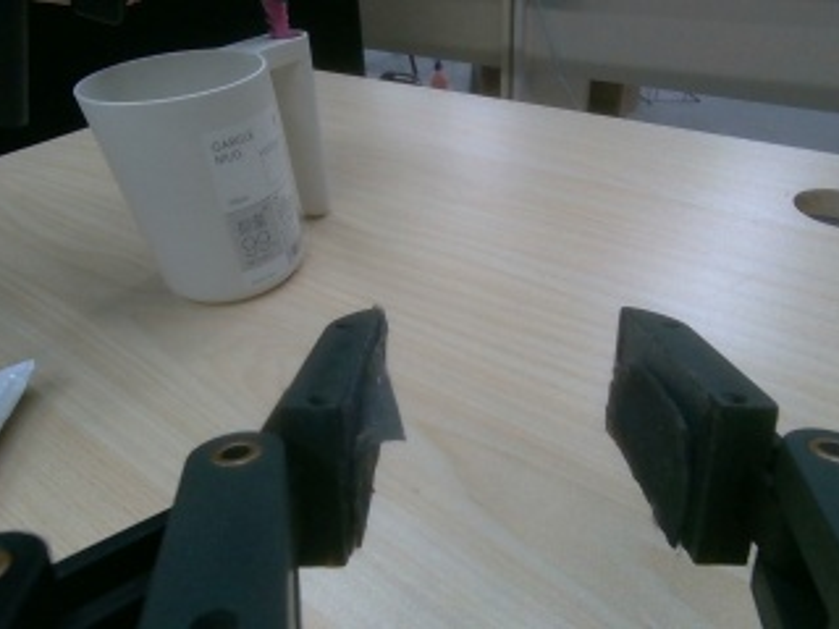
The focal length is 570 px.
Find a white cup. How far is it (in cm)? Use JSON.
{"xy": [179, 108], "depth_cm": 21.0}
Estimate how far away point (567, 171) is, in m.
0.372
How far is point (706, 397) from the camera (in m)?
0.071
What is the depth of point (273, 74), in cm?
27.3
